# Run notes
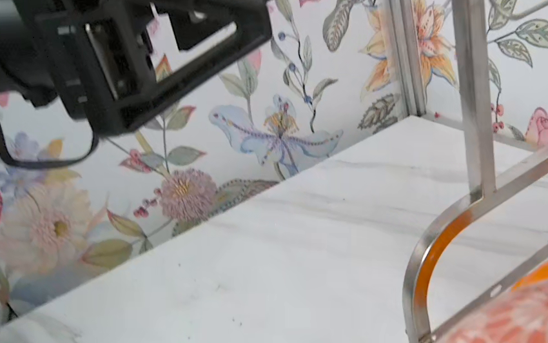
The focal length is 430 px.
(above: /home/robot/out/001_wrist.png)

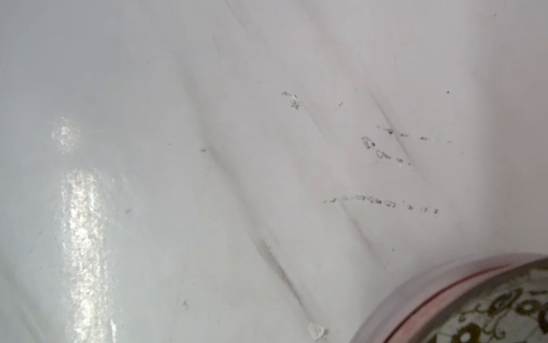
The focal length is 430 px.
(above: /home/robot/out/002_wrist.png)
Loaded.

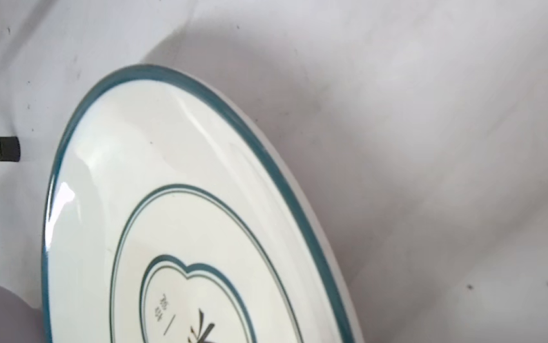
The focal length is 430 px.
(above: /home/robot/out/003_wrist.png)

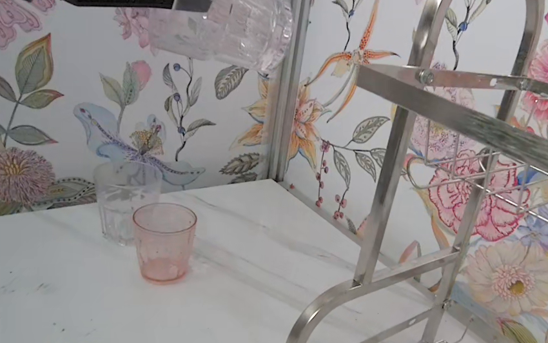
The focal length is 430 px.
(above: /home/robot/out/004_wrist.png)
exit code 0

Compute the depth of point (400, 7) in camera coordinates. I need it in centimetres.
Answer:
70.0
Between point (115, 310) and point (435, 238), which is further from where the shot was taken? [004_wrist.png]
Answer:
point (435, 238)
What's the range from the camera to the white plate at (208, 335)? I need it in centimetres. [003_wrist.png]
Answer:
15.9
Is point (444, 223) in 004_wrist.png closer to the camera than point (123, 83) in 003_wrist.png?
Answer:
No
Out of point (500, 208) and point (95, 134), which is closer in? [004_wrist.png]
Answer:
point (500, 208)
